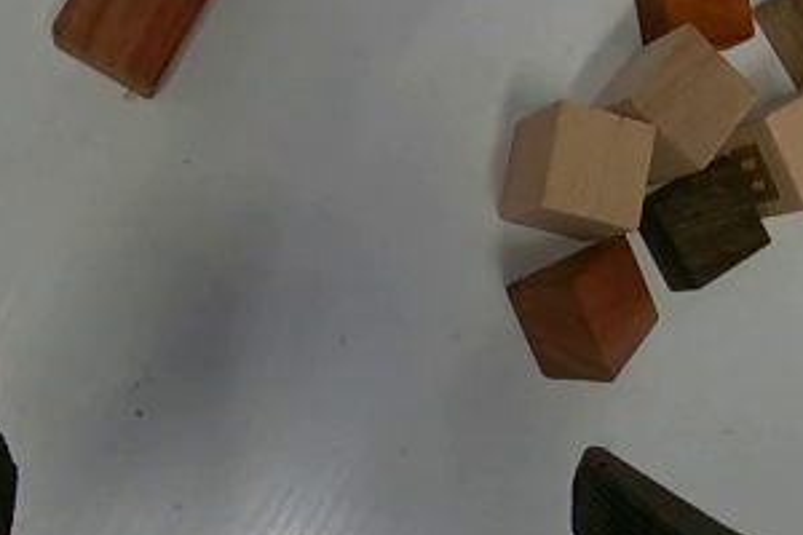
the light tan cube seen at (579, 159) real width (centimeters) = 3.7
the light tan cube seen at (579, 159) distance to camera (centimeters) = 27.9
